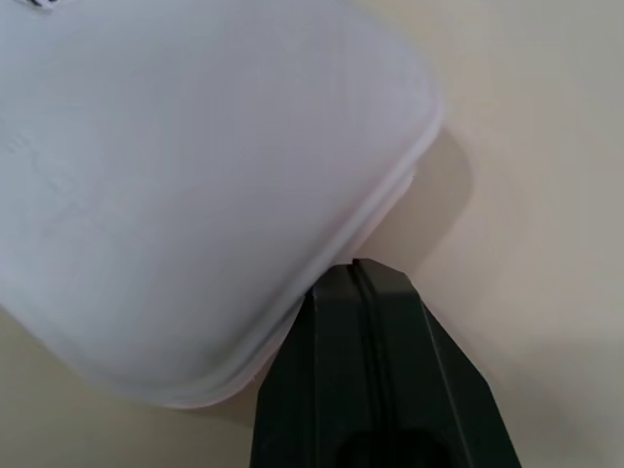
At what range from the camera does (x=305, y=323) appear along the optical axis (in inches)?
2.67

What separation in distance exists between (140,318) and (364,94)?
5.8cm

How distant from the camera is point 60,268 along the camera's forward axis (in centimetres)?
7.8

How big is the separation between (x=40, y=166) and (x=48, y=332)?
29 mm

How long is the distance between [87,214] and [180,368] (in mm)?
30

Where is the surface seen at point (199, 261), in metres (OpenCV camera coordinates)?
(-0.018, 0.005, 0.079)

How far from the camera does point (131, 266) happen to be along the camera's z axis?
0.258ft

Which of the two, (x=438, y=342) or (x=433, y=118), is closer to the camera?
(x=438, y=342)

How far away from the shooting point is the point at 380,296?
0.07m

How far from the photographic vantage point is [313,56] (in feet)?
0.32

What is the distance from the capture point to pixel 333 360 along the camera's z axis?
0.206ft

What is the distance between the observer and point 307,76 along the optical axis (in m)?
0.10

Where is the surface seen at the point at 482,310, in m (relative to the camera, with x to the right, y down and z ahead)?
(0.040, 0.018, 0.113)

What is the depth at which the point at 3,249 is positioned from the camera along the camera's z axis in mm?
79

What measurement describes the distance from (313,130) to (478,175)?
0.06 metres

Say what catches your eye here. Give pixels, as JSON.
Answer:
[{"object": "box", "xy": [150, 150]}]

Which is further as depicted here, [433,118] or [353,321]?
[433,118]
